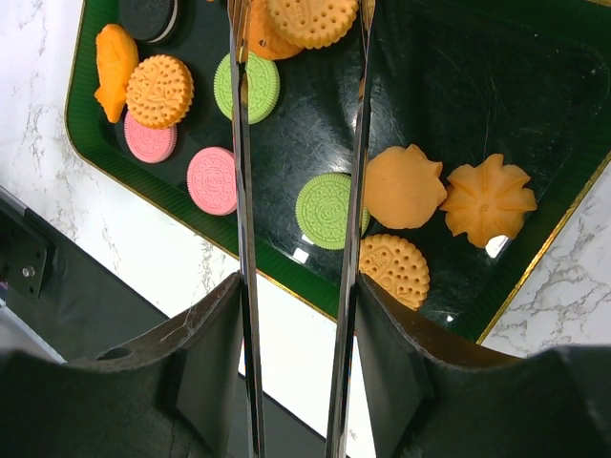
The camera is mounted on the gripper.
Input: Would a 10 cm advance along the gripper axis leave the fingertips short of the level of the orange cookie at (x=115, y=47)? True or false?
Output: True
Input: Would you say the gripper sits to the left of the orange cookie at (x=115, y=47)? True or false?
Output: False
Input: State whether the round black cookie at (x=149, y=19) appears to the right or left of the fingertips in the image.
Output: Left
